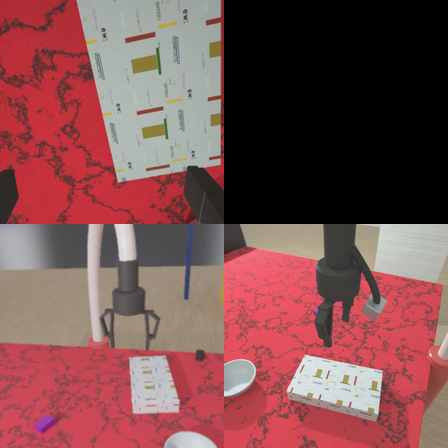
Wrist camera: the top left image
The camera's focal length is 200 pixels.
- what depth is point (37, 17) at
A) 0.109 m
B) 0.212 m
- B
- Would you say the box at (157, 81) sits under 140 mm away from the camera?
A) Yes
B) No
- B
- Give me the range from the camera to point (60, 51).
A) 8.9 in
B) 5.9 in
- A
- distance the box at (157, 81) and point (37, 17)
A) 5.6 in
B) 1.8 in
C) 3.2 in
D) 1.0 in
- A
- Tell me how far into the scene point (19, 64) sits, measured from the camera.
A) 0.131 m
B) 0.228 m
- B
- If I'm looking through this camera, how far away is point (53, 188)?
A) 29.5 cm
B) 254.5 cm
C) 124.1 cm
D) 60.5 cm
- A
